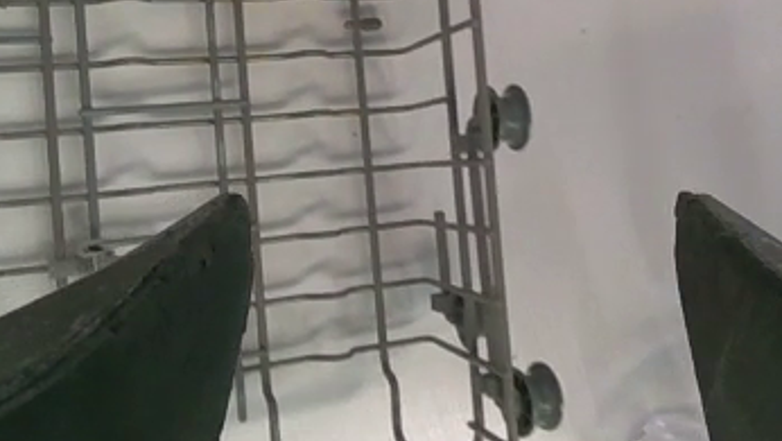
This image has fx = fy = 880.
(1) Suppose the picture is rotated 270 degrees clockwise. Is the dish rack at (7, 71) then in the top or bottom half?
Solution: bottom
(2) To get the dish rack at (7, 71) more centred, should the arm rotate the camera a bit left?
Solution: yes
